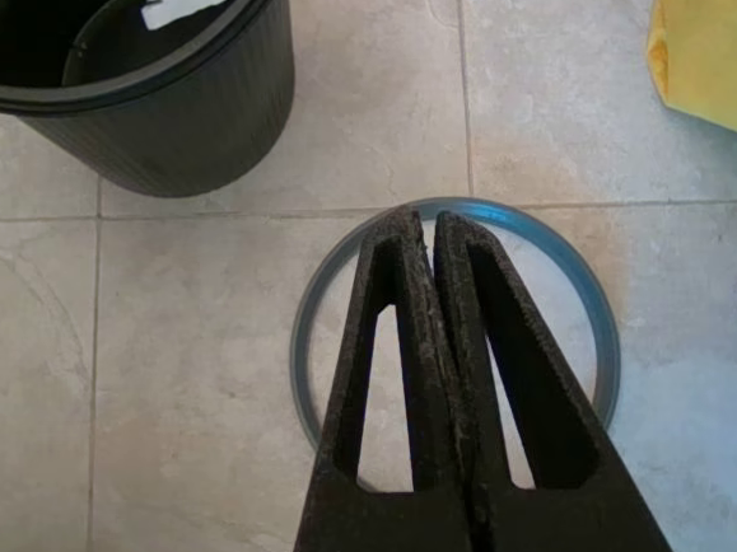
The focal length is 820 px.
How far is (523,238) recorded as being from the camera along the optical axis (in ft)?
2.154

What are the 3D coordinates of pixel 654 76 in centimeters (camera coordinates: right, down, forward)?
(23.3, -16.3, 65.6)

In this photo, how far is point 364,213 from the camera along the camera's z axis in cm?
66.7

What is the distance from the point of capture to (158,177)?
0.587m

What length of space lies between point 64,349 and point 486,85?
0.409m

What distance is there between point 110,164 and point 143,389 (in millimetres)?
195

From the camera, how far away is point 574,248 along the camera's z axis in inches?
25.81

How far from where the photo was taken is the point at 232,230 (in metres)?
0.665

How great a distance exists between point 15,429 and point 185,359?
0.474 ft

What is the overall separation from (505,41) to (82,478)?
498mm

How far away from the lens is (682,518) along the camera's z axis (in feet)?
2.061

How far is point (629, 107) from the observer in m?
0.673

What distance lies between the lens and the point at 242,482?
63.2 centimetres

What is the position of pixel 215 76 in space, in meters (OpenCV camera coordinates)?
(-0.085, -0.110, 0.444)

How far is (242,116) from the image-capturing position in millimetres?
541

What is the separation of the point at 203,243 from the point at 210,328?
7.1 cm

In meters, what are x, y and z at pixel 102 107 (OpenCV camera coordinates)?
(-0.137, -0.086, 0.411)

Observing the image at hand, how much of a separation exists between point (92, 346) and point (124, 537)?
152 mm
